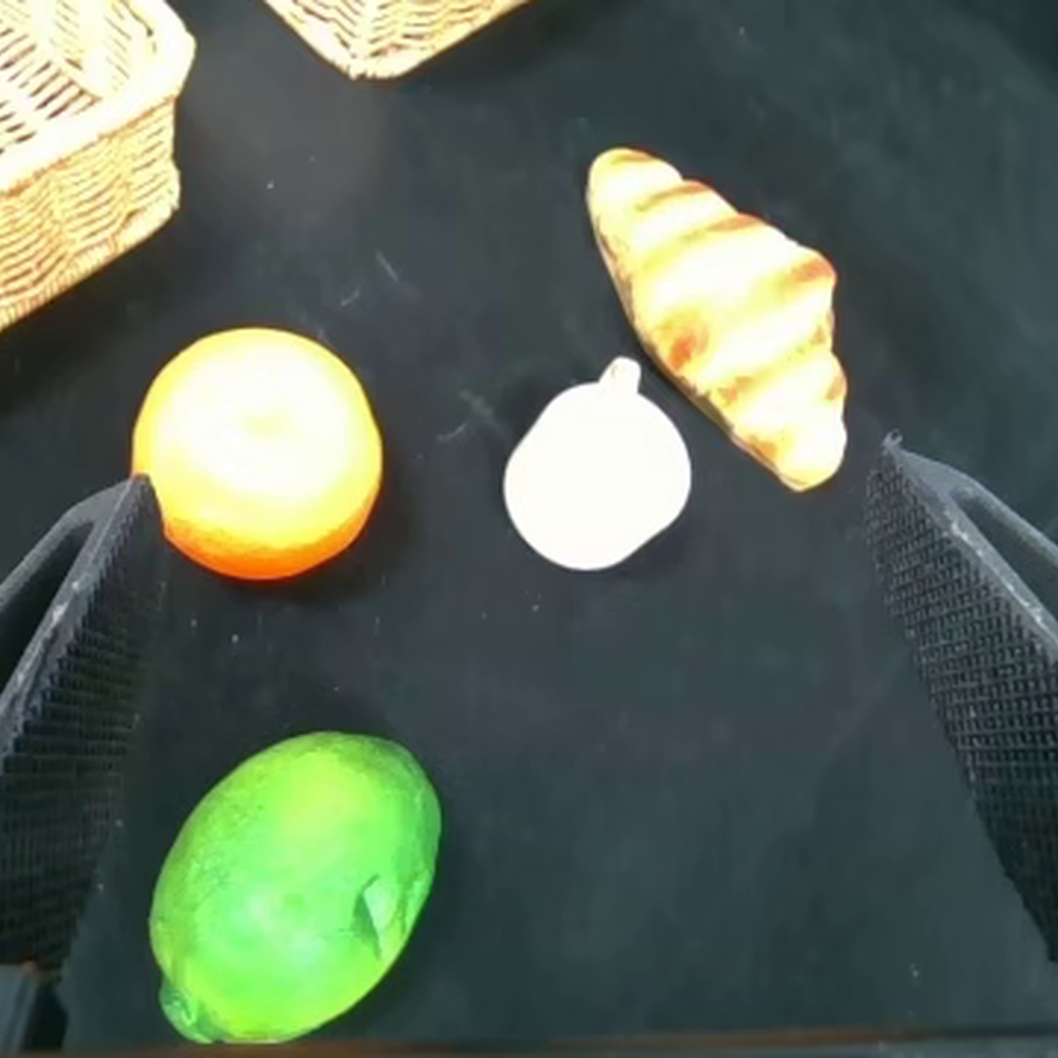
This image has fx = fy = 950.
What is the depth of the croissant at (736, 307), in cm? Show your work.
Actual size ≈ 14.1 cm
Edge pixels: (593, 164), (843, 413)
Size in the image = sqrt((843 - 593)^2 + (413 - 164)^2) = 353 px
Depth = focal length * actual size / size in the image = 950 * 14.1 / 353 = 37.9 cm
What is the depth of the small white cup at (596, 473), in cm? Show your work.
Actual size ≈ 6.1 cm
Edge pixels: (516, 523), (674, 426)
Size in the image = sqrt((674 - 516)^2 + (523 - 426)^2) = 185 px
Depth = focal length * actual size / size in the image = 950 * 6.1 / 185 = 31.3 cm
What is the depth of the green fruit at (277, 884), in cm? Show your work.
Actual size ≈ 6.1 cm
Edge pixels: (175, 844), (407, 937)
Size in the image = sqrt((407 - 175)^2 + (937 - 844)^2) = 250 px
Depth = focal length * actual size / size in the image = 950 * 6.1 / 250 = 23.2 cm
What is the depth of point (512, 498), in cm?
32.6
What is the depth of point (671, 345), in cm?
35.4
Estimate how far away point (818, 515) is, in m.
0.372
